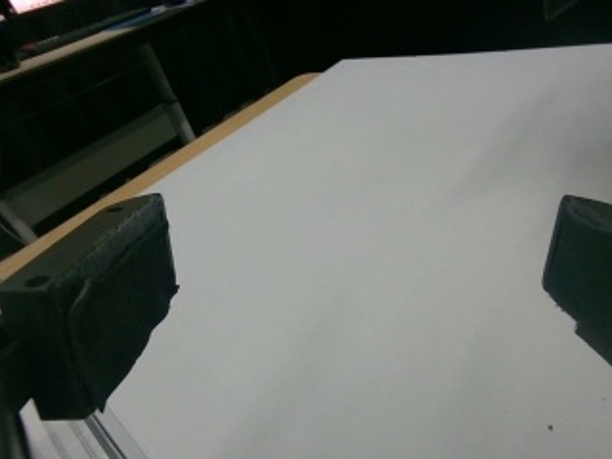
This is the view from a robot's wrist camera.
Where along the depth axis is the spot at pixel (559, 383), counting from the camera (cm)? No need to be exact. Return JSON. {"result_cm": 18}
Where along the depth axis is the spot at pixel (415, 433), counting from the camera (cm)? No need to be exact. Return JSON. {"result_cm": 18}
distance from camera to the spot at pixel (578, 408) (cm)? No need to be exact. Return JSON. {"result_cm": 17}
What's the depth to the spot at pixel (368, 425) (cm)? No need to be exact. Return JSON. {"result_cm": 19}
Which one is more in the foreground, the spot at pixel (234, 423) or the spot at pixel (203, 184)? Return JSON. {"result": "spot at pixel (234, 423)"}
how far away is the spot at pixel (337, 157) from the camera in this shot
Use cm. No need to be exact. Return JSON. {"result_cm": 40}
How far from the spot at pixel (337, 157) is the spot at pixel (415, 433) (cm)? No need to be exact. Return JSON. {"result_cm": 28}
